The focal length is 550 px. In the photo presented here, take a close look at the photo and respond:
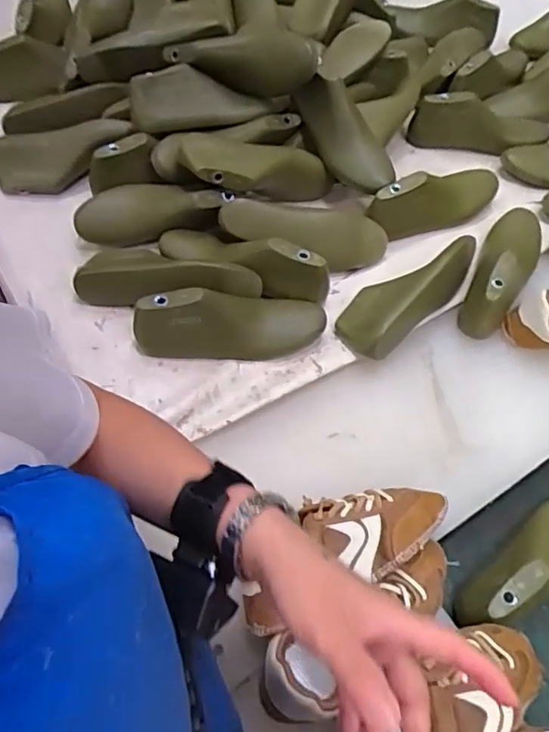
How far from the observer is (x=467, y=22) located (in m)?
1.071

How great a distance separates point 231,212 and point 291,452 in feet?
1.102

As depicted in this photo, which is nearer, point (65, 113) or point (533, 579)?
point (533, 579)

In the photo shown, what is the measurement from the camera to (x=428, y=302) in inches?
28.34

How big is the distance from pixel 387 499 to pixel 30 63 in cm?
88.8

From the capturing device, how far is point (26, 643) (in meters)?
0.211

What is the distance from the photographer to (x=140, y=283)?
0.704 meters

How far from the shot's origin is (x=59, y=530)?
23.4cm

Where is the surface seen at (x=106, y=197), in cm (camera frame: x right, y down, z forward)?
(-22.8, -22.8, 74.3)

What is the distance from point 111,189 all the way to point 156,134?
0.107 meters

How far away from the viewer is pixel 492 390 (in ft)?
2.409

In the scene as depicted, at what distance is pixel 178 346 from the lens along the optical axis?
0.686 meters

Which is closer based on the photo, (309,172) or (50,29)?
(309,172)

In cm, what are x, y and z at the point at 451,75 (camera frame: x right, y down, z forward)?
(30.1, -49.6, 93.3)

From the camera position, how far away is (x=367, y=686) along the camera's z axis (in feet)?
0.833

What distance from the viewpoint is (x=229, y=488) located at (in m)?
0.349

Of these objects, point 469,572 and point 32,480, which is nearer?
point 32,480

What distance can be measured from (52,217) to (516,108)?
0.849 meters

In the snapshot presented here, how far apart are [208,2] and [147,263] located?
0.426 meters

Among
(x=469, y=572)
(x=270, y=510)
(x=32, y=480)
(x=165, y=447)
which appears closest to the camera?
(x=32, y=480)

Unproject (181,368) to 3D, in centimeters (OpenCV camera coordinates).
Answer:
(-11.8, 0.3, 69.5)

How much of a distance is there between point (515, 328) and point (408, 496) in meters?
0.316

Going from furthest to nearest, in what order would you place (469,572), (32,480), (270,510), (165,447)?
(469,572) > (165,447) > (270,510) > (32,480)
